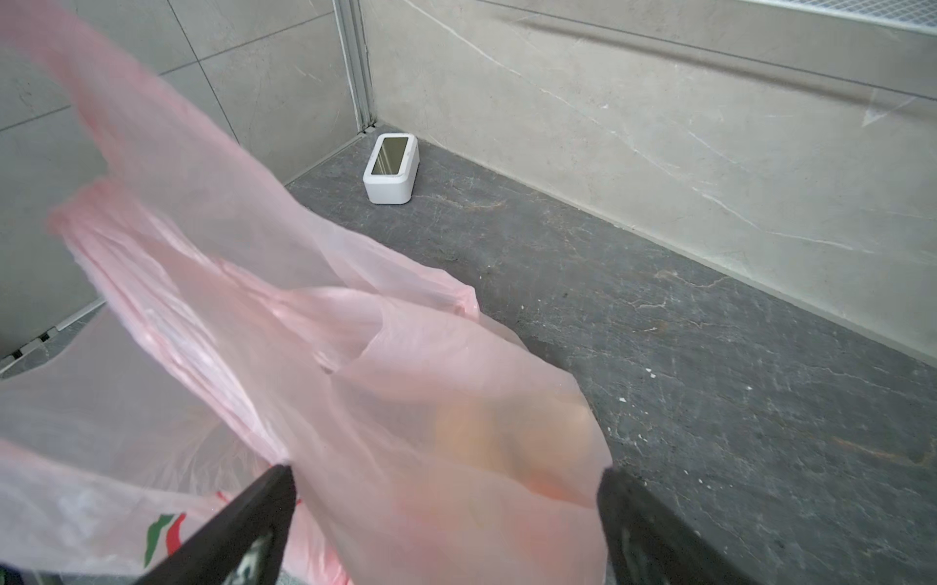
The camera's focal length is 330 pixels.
estimated width of the small white box - 8 cm
